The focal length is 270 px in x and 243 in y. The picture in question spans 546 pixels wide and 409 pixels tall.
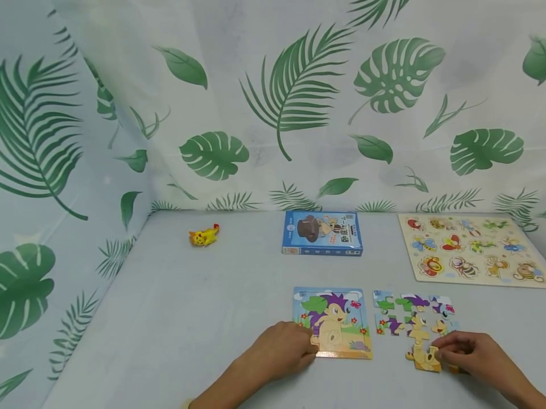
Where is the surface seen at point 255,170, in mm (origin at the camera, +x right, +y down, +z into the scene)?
(-42, -92, 673)

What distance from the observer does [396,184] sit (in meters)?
0.655

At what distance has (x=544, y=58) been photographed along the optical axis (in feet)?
1.339

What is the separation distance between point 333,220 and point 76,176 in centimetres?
54.2

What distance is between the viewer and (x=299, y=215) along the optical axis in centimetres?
71.4

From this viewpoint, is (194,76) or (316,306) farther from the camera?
(316,306)

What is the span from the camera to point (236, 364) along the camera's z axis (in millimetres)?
399

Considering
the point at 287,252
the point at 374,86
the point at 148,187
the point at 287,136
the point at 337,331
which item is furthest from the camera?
the point at 148,187

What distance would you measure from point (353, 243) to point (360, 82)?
38.9 centimetres

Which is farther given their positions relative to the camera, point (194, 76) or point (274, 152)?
point (274, 152)

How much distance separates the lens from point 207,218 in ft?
2.574

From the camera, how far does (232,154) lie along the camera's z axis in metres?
0.627

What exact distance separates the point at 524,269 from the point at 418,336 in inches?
12.89

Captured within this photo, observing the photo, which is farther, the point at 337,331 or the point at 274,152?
the point at 274,152

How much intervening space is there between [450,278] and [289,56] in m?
0.599

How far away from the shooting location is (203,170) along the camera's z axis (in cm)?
65.5

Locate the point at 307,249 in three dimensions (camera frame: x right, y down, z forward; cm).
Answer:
(8.4, 12.0, 65.1)

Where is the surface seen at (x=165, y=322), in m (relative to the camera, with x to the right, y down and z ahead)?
(-0.210, 0.258, 0.559)

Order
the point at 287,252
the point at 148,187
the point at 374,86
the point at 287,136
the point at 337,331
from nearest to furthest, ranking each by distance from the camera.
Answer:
the point at 374,86 < the point at 337,331 < the point at 287,136 < the point at 287,252 < the point at 148,187

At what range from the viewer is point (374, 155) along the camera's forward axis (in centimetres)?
58.9

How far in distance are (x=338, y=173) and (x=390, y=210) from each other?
8.53 inches

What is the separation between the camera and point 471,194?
0.674 meters

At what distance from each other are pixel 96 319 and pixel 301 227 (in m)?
0.480
